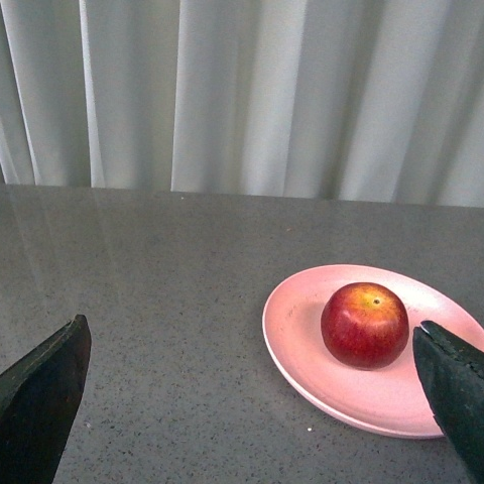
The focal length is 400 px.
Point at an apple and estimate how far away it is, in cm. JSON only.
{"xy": [365, 320], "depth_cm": 35.8}
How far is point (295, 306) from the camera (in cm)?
45.7
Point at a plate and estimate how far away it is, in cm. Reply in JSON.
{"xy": [369, 407], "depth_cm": 35.0}
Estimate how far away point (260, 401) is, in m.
0.357
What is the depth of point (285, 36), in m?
0.592
